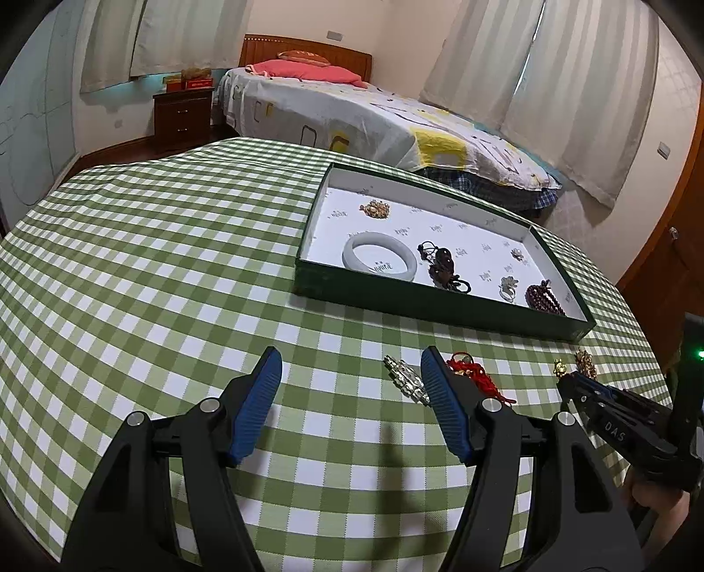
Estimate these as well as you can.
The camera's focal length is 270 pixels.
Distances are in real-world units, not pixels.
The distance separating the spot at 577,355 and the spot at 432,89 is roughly 90.1 inches.
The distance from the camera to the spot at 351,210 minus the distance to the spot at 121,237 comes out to 4.5 inches.
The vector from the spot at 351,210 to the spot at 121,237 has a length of 10.2 inches.
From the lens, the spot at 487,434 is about 2.5 inches away.
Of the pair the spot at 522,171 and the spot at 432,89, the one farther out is the spot at 432,89.
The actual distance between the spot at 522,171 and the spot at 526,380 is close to 47.7 inches.
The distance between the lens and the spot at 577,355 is 8.7 inches.
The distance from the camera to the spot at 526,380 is 7.4 inches.
